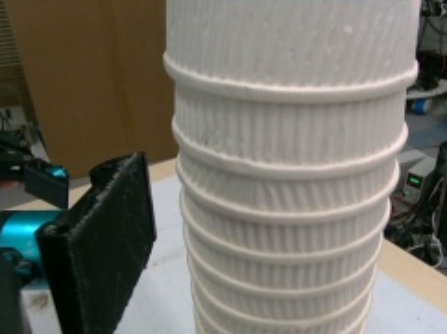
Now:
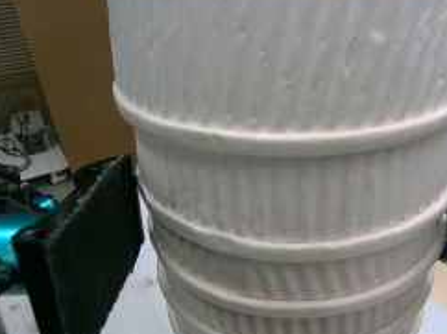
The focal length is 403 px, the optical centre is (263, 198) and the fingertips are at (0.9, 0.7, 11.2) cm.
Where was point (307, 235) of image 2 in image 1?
[300, 160]
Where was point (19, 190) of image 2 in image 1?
[33, 161]
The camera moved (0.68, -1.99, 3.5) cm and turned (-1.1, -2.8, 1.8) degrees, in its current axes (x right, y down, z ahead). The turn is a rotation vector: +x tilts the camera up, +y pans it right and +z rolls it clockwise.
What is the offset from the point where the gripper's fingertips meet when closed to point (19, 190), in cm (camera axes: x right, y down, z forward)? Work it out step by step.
In image 1: (33, 161)
Lens distortion: small
Without the rotation = (33, 161) rotated by (1.1, 2.8, -1.8) degrees = (57, 161)
Disparity in x = 57 - 19 = 38 px
Pixels from centre = 57 - 263 = -206 px
Depth = (focal length · move right - pixels from centre · move ahead) / disparity = (403 · 0.68 - (-206) · 3.5) / 38 = (274.04 - (-721)) / 38 = 995.04 / 38 = 26.2 cm
Right of the camera = (x - centre x) · depth / focal length = (19 - 263) · 26.2 / 403 = -15.9 cm
Down from the camera = (y - centre y) · depth / focal length = (190 - 198) · 26.2 / 403 = -0.5 cm
Offset = (right, down, depth) - fingertips = (-15.9, -0.5, 26.2) - (0.9, 0.7, 11.2) = (-16.8, -1.2, 15.0) cm
If I closed now, would that point be between the fingertips? no
